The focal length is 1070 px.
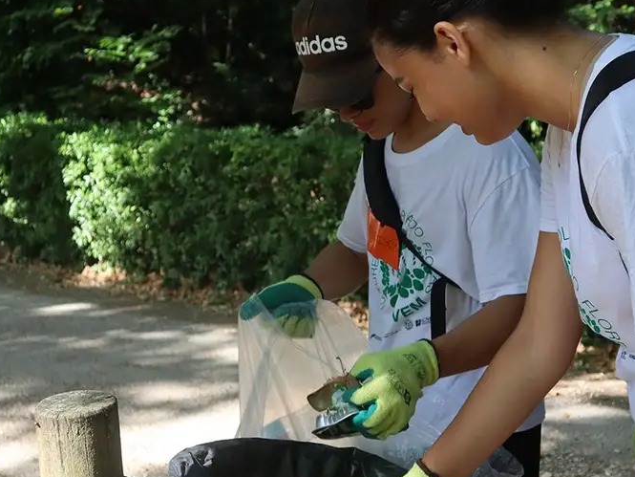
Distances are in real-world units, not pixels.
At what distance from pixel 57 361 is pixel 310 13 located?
174 inches

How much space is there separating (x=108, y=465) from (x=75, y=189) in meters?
6.70

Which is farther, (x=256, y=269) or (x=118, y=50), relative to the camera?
(x=118, y=50)

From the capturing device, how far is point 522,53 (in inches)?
50.2

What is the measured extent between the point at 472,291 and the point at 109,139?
20.7 feet

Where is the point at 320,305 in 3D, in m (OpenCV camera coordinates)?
(0.01, 0.14, 2.23)

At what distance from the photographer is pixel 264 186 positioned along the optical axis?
22.1ft

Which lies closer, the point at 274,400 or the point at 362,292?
the point at 274,400

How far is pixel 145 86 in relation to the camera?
35.6 feet

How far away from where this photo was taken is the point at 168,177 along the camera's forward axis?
7353 millimetres

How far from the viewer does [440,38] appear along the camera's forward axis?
130 centimetres

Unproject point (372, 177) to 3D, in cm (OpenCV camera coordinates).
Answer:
(11, -12, 203)

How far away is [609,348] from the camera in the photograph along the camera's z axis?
5523mm

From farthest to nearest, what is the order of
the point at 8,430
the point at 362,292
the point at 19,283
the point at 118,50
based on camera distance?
the point at 118,50 → the point at 19,283 → the point at 362,292 → the point at 8,430

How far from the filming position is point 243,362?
2.06 meters

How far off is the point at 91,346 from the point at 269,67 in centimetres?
643

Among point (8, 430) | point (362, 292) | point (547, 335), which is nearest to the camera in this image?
point (547, 335)

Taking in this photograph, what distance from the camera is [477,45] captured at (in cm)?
129

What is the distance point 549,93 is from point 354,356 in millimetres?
980

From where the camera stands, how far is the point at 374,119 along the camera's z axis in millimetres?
1965

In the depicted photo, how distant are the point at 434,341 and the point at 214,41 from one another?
1086 centimetres

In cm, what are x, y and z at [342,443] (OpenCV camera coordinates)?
(5, 37, 197)

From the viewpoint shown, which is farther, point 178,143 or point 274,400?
point 178,143
